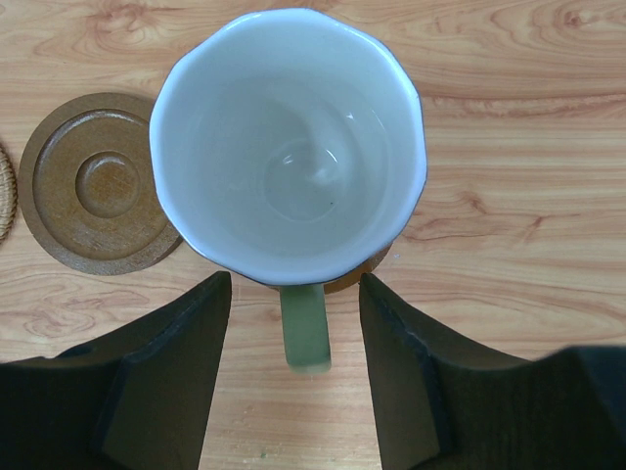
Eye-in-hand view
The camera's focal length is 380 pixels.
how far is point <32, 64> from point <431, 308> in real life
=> Around 29.2 cm, point to point.
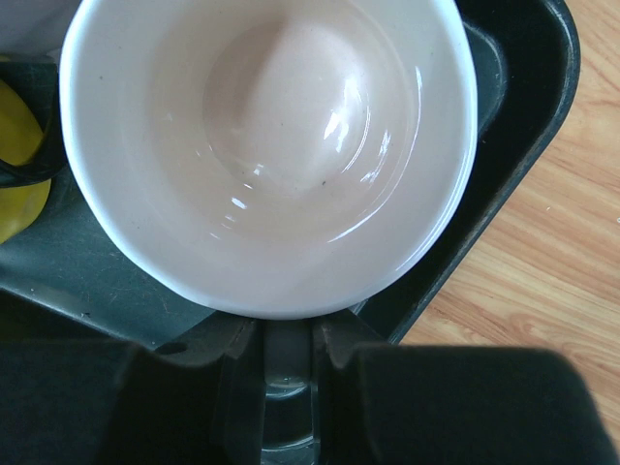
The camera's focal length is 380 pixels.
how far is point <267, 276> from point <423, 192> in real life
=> Around 4.6 cm, point to point.
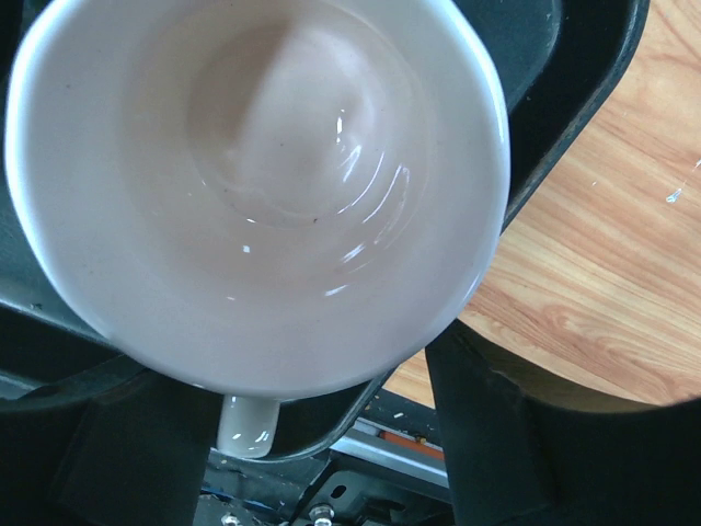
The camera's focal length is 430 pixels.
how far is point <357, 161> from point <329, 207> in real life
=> Around 1.4 cm, point to point.
